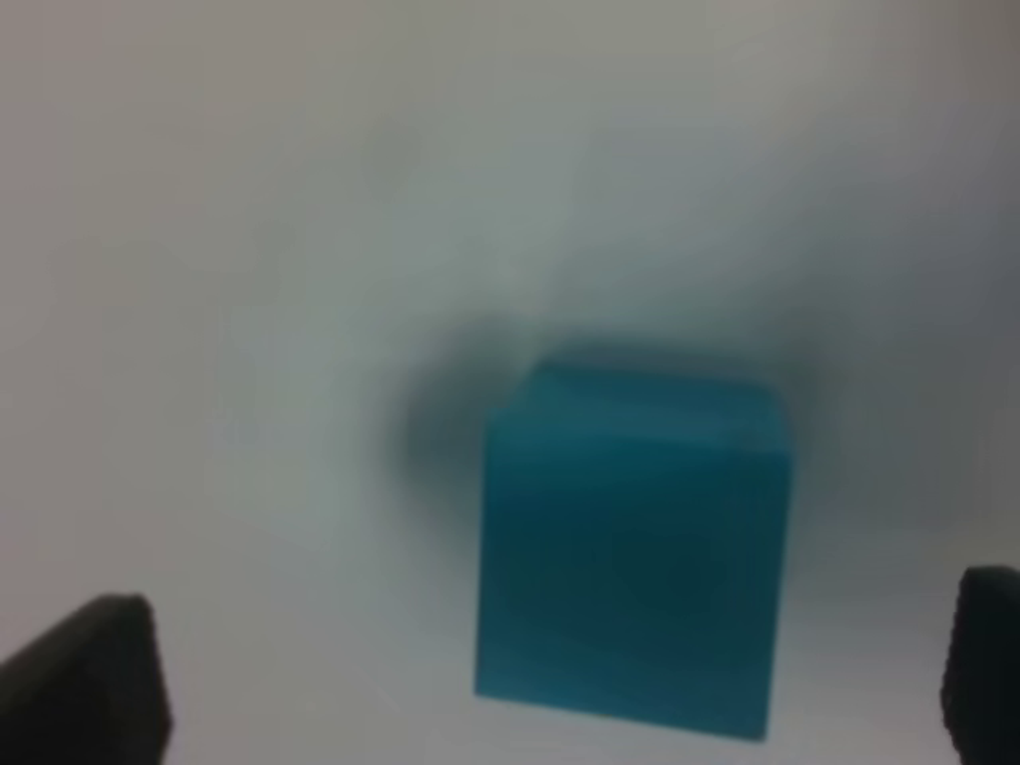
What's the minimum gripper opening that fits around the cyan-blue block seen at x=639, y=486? My estimate is 3.9 cm.
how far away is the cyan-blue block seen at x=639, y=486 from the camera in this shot Around 12.6 cm.
